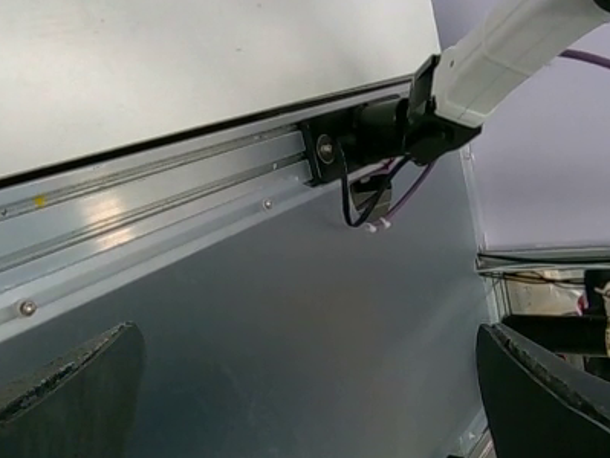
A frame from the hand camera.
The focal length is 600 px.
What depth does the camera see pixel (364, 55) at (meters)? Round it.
0.72 m.

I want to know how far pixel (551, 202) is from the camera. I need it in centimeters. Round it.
It's about 89 cm away.

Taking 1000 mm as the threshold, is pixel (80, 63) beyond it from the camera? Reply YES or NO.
NO

